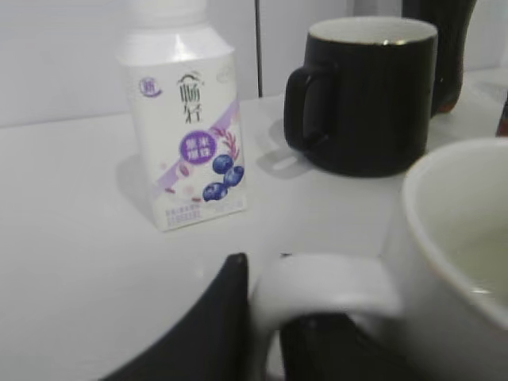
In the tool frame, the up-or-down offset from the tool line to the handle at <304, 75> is 50 millimeters up.
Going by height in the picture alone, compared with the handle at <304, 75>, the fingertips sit lower.
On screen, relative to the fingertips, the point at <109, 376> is lower.
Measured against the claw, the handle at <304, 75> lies right.
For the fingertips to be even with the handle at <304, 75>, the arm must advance 132 millimeters.
